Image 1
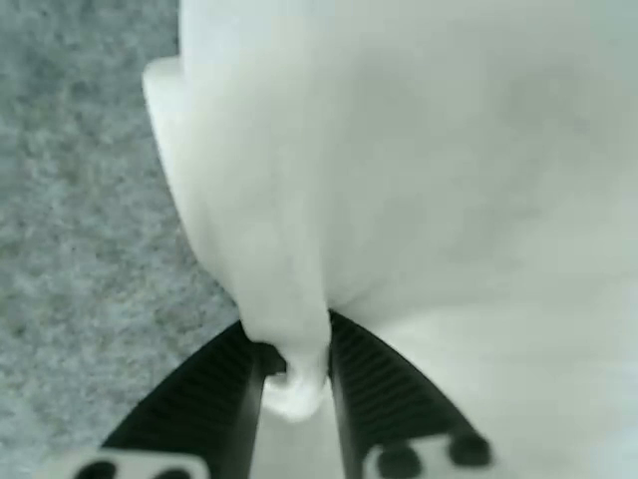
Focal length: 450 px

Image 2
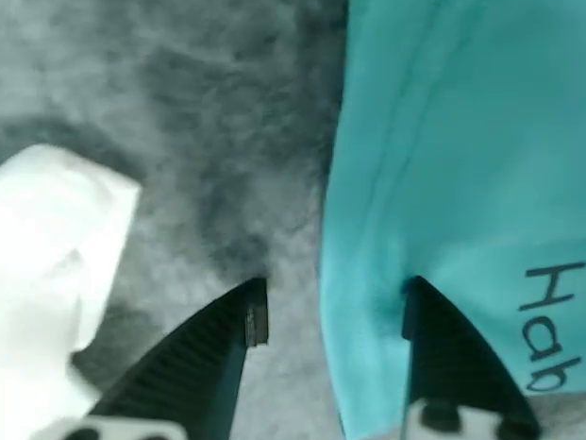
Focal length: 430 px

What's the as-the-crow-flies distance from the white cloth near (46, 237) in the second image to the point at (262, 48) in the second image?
0.063 metres.

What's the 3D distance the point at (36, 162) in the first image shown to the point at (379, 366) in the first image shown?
0.083 metres.

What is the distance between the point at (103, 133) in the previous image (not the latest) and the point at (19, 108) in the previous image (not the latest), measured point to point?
0.015 metres.

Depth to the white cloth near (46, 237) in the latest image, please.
0.094 metres.

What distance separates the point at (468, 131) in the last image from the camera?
0.108 metres.

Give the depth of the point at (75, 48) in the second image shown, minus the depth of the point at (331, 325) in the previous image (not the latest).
-0.034 metres.

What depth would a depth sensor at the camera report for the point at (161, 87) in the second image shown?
0.095 metres.

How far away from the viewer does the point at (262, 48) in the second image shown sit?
0.093 metres.

